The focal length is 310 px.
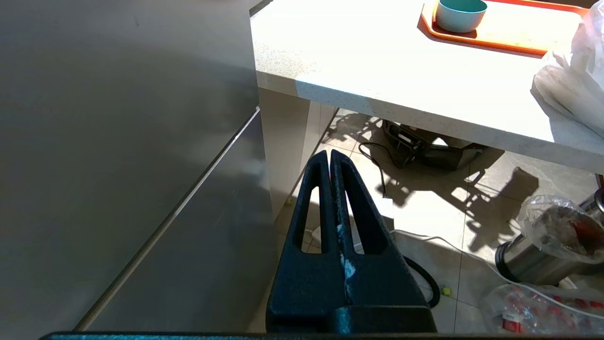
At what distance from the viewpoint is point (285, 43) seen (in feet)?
2.32

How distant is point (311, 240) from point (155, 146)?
3.183ft

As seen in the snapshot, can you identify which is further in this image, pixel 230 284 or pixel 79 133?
pixel 230 284

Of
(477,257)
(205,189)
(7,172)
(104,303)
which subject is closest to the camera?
(7,172)

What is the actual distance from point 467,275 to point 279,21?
115.8cm

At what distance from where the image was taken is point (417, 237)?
132.8cm

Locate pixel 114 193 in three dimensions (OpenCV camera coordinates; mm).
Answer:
(-197, 22, 315)

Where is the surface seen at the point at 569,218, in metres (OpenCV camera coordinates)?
(0.876, 0.153, 1.009)

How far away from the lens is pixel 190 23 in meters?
0.34

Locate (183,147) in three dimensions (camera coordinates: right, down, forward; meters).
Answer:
(-0.154, -0.032, 0.389)

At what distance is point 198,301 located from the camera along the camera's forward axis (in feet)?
1.82

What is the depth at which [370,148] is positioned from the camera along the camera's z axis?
5.654 ft

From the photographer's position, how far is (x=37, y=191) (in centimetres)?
24.5

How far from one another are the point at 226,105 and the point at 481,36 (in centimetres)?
63.5

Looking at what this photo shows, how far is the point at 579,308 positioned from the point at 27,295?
1.51 m

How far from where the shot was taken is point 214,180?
483 millimetres

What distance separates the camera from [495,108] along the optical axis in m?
0.55

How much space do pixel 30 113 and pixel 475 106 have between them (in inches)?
24.46

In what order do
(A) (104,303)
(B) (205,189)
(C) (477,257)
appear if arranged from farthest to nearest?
(C) (477,257), (B) (205,189), (A) (104,303)

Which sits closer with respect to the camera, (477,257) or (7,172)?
(7,172)

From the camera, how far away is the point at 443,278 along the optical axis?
120.6 cm

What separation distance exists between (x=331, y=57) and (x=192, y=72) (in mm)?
383

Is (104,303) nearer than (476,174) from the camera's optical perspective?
Yes
